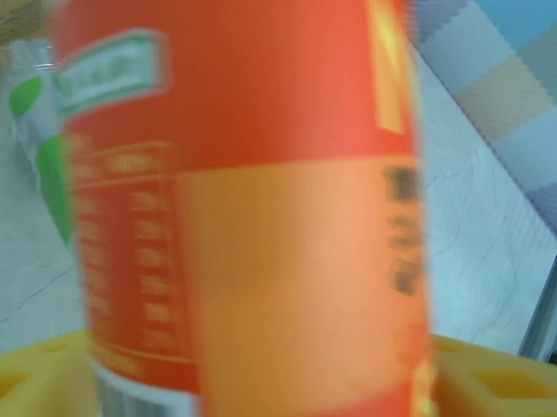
[request] As the wrist camera sees it, which direction, left or right, brings the gripper toward contact with the green-label bottle at [41, 140]?
[reply] left
[request] Where, left or right, would the green-label bottle at [41, 140] be in a top-bottom flipped copy of the picture?
[reply] left
[request] With only the camera's flash as light, would the orange bottle at [251, 215] receive less flash light than the green-label bottle at [41, 140]?
[reply] no
[request] Rotating the picture 90 degrees counterclockwise, which would sit farther left, the green-label bottle at [41, 140] or the orange bottle at [251, 215]?
[reply] the green-label bottle
